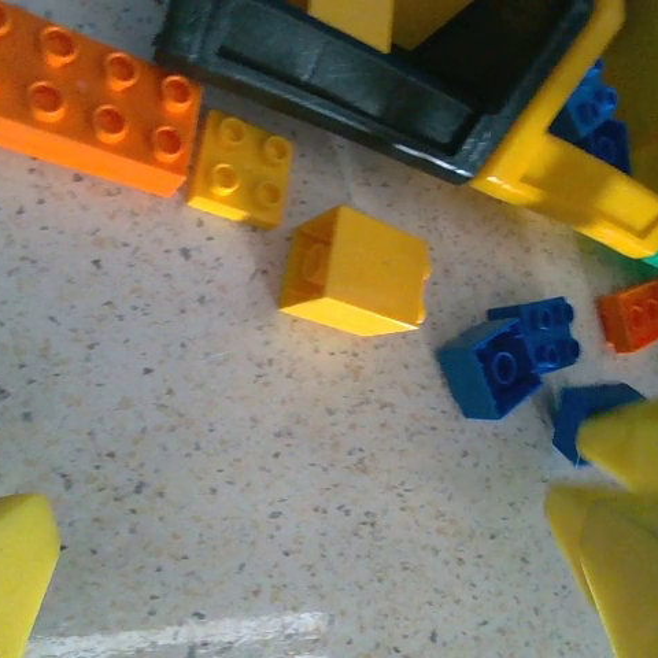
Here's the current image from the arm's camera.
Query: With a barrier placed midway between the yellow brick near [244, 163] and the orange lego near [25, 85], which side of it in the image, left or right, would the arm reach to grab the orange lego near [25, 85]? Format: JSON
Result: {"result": "left"}
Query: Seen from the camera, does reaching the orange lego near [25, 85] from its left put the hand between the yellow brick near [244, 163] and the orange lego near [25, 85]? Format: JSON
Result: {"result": "no"}
